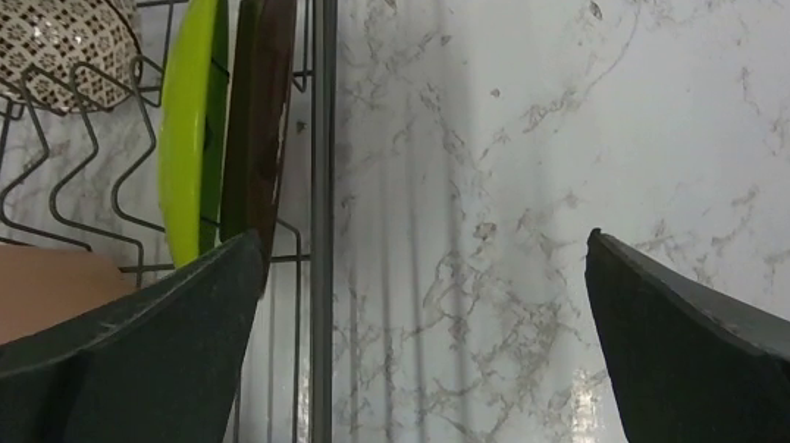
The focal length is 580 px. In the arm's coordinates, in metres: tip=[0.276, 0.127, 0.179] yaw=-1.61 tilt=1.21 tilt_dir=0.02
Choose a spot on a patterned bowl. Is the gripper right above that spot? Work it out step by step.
Patterned bowl: pixel (47, 5)
Spot straight below the gripper: (473, 311)
Gap right in the image: about -0.244 m
Gap up in the image: about 0.177 m
Image right, in the arm's axes = (cos(yaw), sin(yaw)) = (cos(-1.61), sin(-1.61)) = (-0.039, -0.999)
Image up, in the arm's axes = (-sin(yaw), cos(yaw)) = (0.999, -0.039)
Move = gap right * image right + gap up * image up = -0.244 * (-0.039, -0.999) + 0.177 * (0.999, -0.039) = (0.186, 0.237) m
Goal = tip + move = (0.276, 0.127) + (0.186, 0.237) = (0.462, 0.364) m
Length of the move = sqrt(0.186^2 + 0.237^2) = 0.301 m
Lined up (within 0.02 m)? 0.301 >= 0.02, so no
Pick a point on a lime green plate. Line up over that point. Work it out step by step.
Lime green plate: pixel (191, 141)
Spot straight below the gripper: (473, 311)
Gap right in the image: about -0.089 m
Gap up in the image: about 0.048 m
Image right, in the arm's axes = (cos(yaw), sin(yaw)) = (cos(-1.61), sin(-1.61)) = (-0.039, -0.999)
Image up, in the arm's axes = (-sin(yaw), cos(yaw)) = (0.999, -0.039)
Move = gap right * image right + gap up * image up = -0.089 * (-0.039, -0.999) + 0.048 * (0.999, -0.039) = (0.051, 0.087) m
Goal = tip + move = (0.276, 0.127) + (0.051, 0.087) = (0.327, 0.214) m
Length of the move = sqrt(0.051^2 + 0.087^2) = 0.101 m
Lined up before moving (within 0.02 m)? 0.101 >= 0.02, so no
